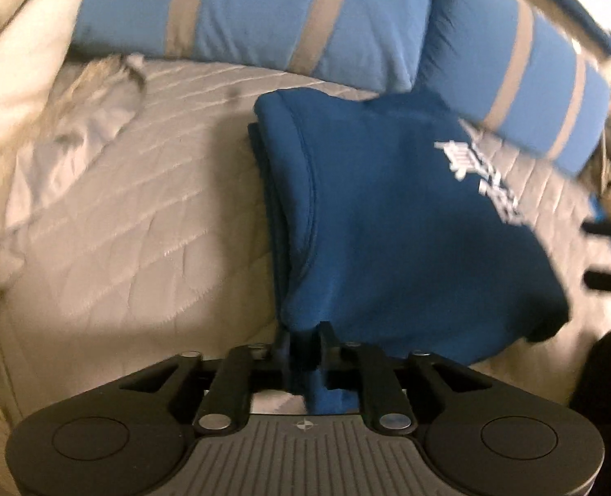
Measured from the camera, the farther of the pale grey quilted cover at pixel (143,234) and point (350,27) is point (350,27).
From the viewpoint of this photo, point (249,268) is 21.8 cm away.
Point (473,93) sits 45.4 cm from the camera.
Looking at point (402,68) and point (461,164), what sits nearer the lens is point (461,164).
